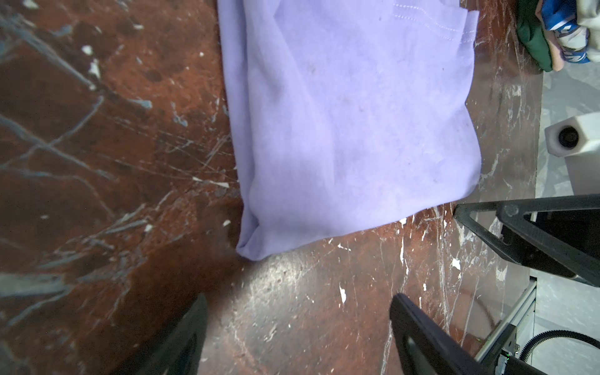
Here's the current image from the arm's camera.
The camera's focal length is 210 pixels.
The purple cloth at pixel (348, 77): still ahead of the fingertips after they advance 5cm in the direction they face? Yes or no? Yes.
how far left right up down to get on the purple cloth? About 3.0cm right and 8.6cm up.
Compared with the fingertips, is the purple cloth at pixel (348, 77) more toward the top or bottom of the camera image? The purple cloth at pixel (348, 77) is nearer the top of the camera image than the fingertips.
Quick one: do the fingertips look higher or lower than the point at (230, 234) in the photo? In the photo, the fingertips appear lower than the point at (230, 234).
